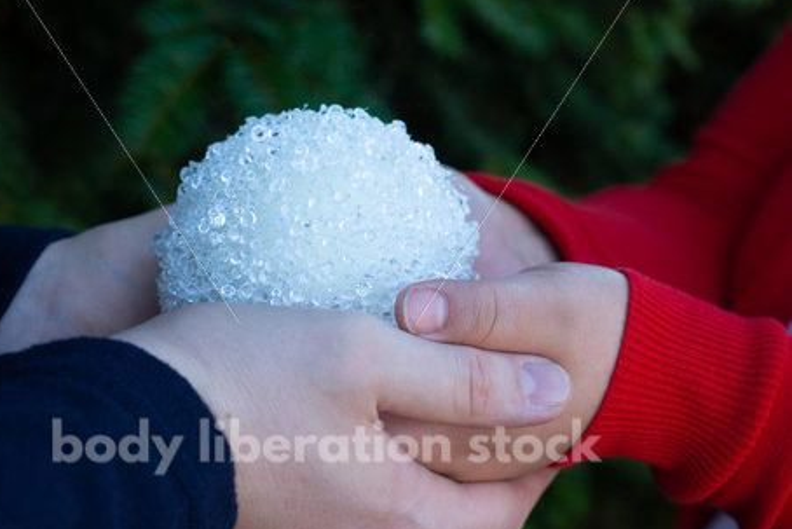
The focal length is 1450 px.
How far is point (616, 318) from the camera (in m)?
0.587
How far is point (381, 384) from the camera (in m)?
0.537
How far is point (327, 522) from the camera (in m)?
0.558
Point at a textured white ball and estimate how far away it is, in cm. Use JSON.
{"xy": [313, 217], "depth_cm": 53.2}
